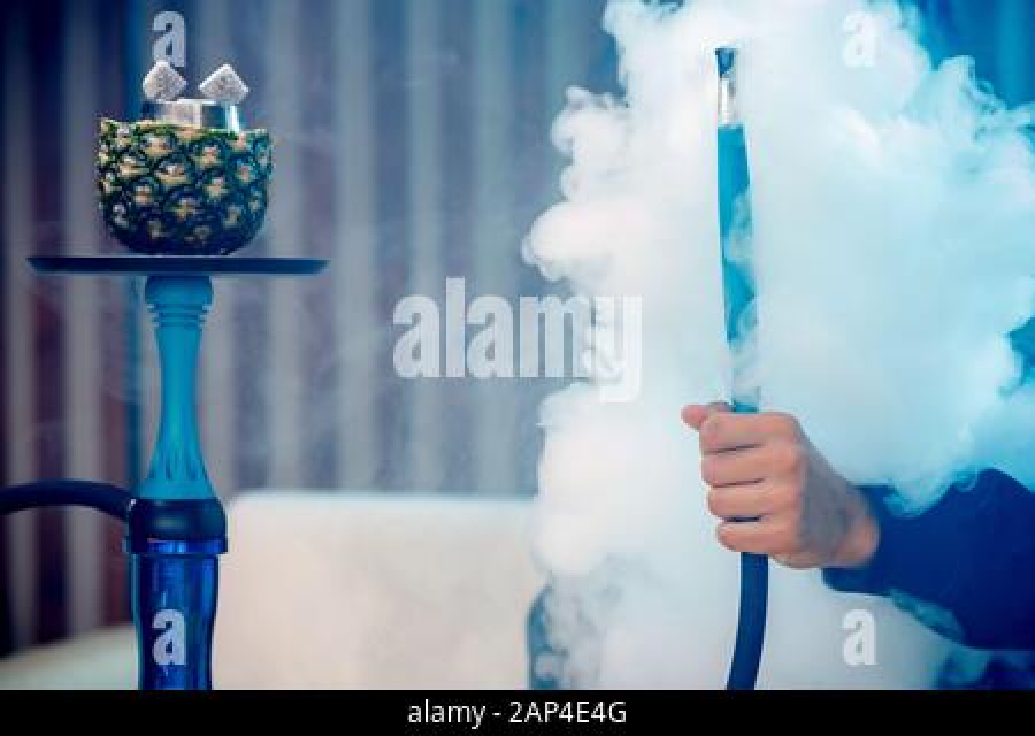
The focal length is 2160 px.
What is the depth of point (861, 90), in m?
1.801
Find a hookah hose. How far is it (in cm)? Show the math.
Location: (734, 339)
Edges: (730, 49), (753, 688)
Span in the image = √((753 - 730)² + (688 - 49)²) = 639 px
True span ≈ 43.3 cm
Depth = focal length · true span / span in the image = 2160 · 43.3 / 639 = 146.4 cm
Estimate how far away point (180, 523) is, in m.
1.436
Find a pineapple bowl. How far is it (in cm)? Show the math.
Location: (182, 187)
Edges: (97, 178), (267, 194)
Span in the image = √((267 - 97)² + (194 - 178)²) = 171 px
True span ≈ 11.5 cm
Depth = focal length · true span / span in the image = 2160 · 11.5 / 171 = 145.3 cm
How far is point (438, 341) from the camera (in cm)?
183.5
